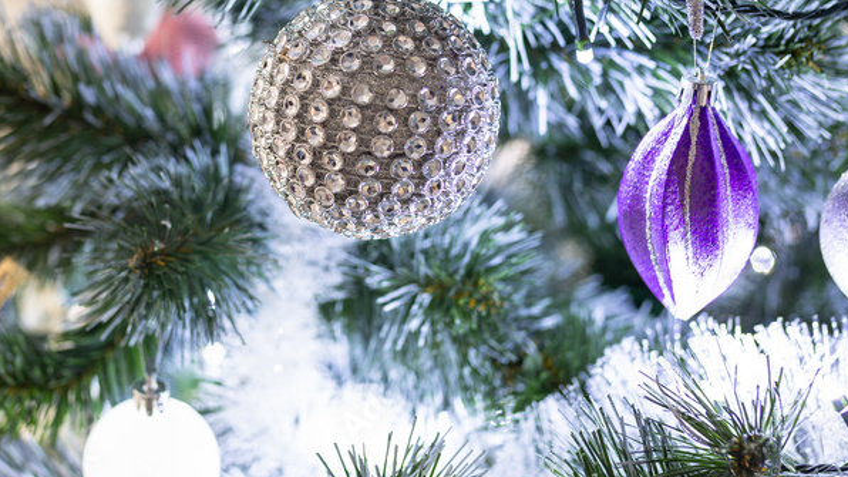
A straight line from the purple glitter ornament at (687, 205) to the silver disco ball ornament at (374, 111) would be 10 centimeters long.
Between the purple glitter ornament at (687, 205) and the spot at pixel (192, 190), the one that lies farther from the camera is the spot at pixel (192, 190).
The distance from the camera to the silver disco ball ornament at (374, 111) is 45 centimeters.
In camera coordinates, the spot at pixel (308, 124) has a depth of 46 centimeters.
Along the camera's viewing axis, the spot at pixel (717, 175) is 45 centimeters out.
Measured point to point, the spot at pixel (308, 124) and the spot at pixel (192, 190) are 13 centimeters apart.
The estimated depth of the spot at pixel (773, 34) from the camera is 52 centimeters.
